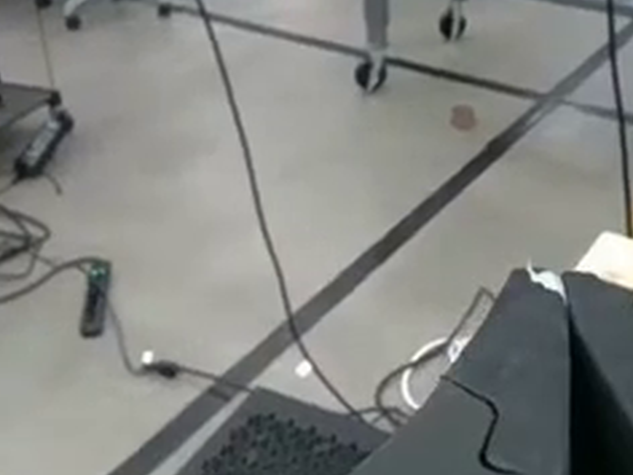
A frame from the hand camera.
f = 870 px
[request] Less than 4m between the lens and pixel <317, 358>? Reply YES or NO.
[reply] YES
[request] From where this photo was taken, how far away is pixel <248, 186> (m)? Round it. Number only.
[reply] 2.9
[request] So how far away from us is pixel <167, 167> in this picture (m)? Round it. Number only.
[reply] 3.0
[request] Find the real distance, not the image one, between pixel <392, 205> and pixel <167, 167>. (Unit: m) Round it. Number only.
[reply] 0.8
